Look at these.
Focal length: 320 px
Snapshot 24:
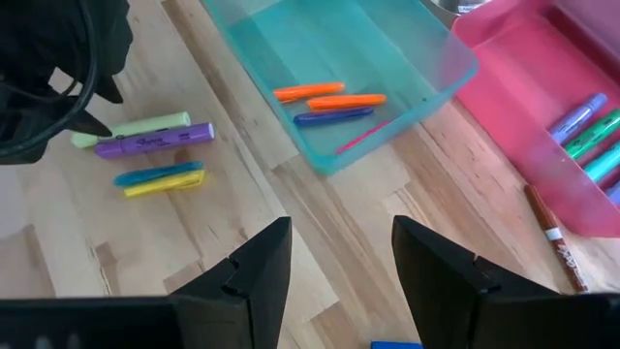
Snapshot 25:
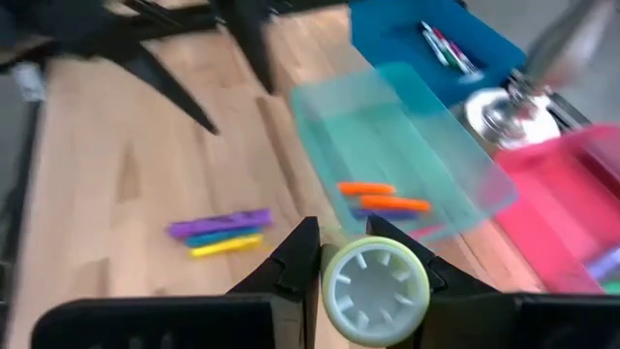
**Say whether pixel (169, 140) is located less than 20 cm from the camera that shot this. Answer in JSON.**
{"estimate": false}

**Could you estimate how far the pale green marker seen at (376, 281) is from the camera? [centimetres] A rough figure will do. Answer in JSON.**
{"estimate_cm": 6}

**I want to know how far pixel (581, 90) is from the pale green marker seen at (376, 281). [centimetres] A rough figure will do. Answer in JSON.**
{"estimate_cm": 65}

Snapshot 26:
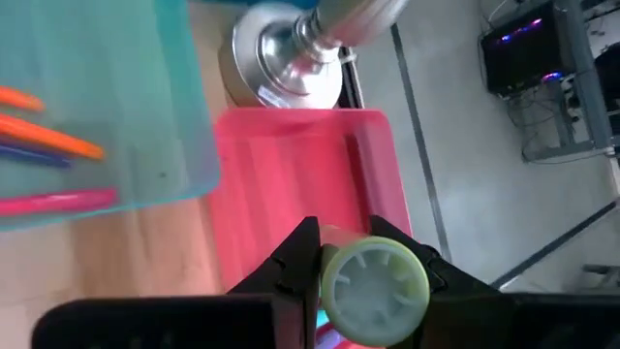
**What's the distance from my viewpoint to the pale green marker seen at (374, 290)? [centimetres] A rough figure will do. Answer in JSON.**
{"estimate_cm": 6}

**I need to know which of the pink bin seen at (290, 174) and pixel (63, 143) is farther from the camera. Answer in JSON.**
{"estimate": "pink bin seen at (290, 174)"}

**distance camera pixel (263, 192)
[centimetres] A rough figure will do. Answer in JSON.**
{"estimate_cm": 31}

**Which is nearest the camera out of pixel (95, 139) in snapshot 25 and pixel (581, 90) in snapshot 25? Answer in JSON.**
{"estimate": "pixel (95, 139) in snapshot 25"}

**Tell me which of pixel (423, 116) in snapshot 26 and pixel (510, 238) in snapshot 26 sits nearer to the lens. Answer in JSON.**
{"estimate": "pixel (423, 116) in snapshot 26"}

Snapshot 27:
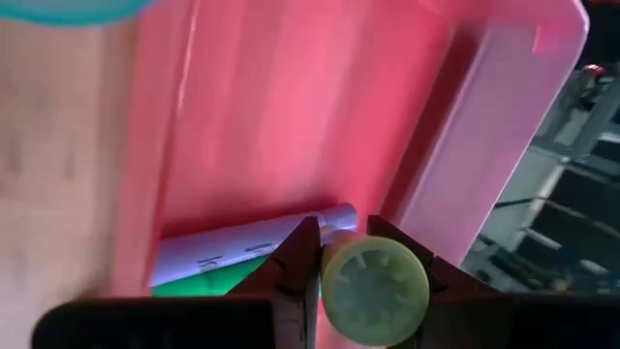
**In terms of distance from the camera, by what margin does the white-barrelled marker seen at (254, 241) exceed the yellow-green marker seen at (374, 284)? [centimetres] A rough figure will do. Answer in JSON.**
{"estimate_cm": 9}

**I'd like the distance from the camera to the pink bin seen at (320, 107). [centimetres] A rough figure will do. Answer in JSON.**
{"estimate_cm": 15}

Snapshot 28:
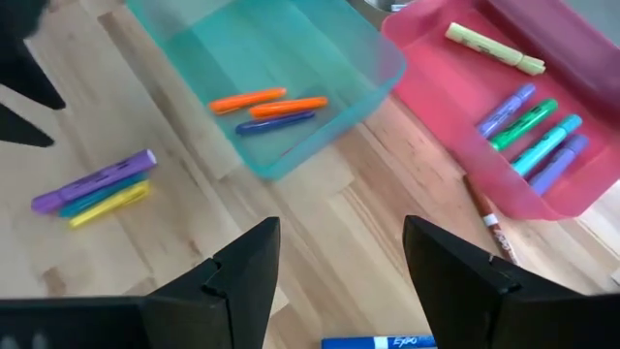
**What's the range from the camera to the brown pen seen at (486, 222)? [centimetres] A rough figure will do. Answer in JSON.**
{"estimate_cm": 32}

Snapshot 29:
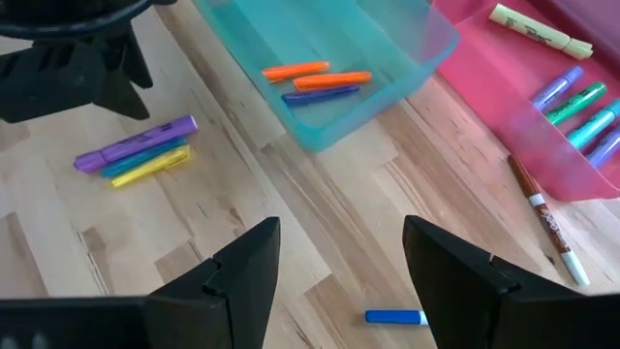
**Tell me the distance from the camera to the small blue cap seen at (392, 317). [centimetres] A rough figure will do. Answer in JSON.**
{"estimate_cm": 27}

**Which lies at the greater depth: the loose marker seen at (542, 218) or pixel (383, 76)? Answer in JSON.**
{"estimate": "pixel (383, 76)"}

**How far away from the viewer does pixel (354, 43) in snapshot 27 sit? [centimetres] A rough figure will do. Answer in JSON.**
{"estimate_cm": 15}

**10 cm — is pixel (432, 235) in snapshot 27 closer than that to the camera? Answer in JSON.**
{"estimate": false}

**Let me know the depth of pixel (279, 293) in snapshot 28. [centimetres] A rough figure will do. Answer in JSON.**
{"estimate_cm": 30}

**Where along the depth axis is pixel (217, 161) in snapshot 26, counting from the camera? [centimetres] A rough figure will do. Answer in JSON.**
{"estimate_cm": 22}

